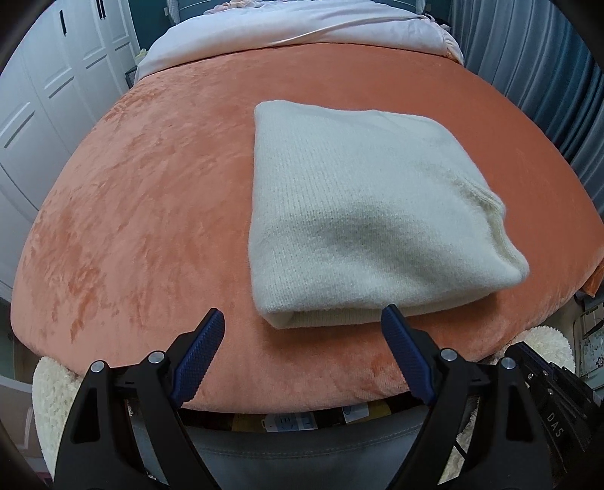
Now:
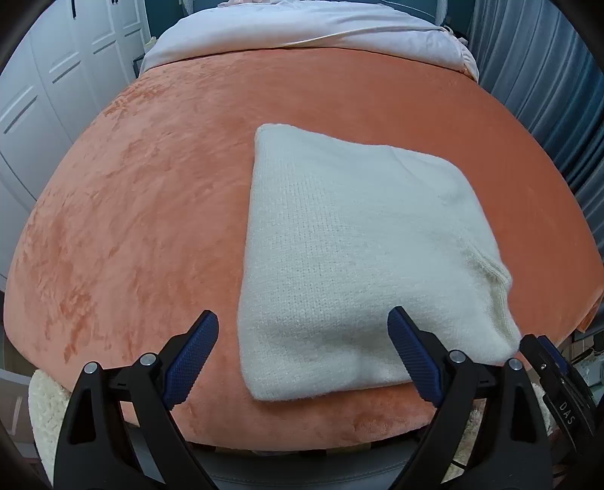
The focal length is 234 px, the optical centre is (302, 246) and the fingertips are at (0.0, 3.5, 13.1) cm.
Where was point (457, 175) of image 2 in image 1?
[440, 127]
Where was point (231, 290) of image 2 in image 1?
[237, 241]
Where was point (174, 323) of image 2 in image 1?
[182, 277]
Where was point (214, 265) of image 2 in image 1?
[219, 222]
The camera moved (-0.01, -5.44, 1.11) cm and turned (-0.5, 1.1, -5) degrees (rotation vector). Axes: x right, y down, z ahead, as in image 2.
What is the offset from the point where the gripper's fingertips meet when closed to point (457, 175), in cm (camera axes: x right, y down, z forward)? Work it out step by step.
Match in image 1: (440, 127)
Lens distortion: too large to triangulate
Estimated depth ≈ 21.5 cm
Right of the camera ≈ 17.7 cm
Down from the camera ≈ -8.1 cm
Offset = (right, down, depth) − fingertips = (17.7, -8.1, 21.5) − (0.0, 3.5, 13.1) = (17.7, -11.6, 8.4) cm
Between the fingers? no
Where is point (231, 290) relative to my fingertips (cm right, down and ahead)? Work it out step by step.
Match in image 1: (237, 241)
Lens distortion: small
Without the rotation = (237, 241) rotated by (0.5, -1.1, 5) degrees = (233, 233)
Parallax in y = 233 − 290 = -57 px
Pixels from centre = 233 − 246 = -13 px
Depth = (focal length × move down − pixels from centre × move ahead) / parallax = (234 × (-5.44) − (-13) × 1.11) / (-57) = (-1272.96 − (-14.43)) / (-57) = -1258.53 / (-57) = 22.1 cm
Right of the camera ≈ -7.0 cm
Down from the camera ≈ 4.4 cm
Offset = (right, down, depth) − fingertips = (-7.0, 4.4, 22.1) − (0.0, 3.5, 13.1) = (-7.0, 0.9, 9.0) cm
Between the fingers? no
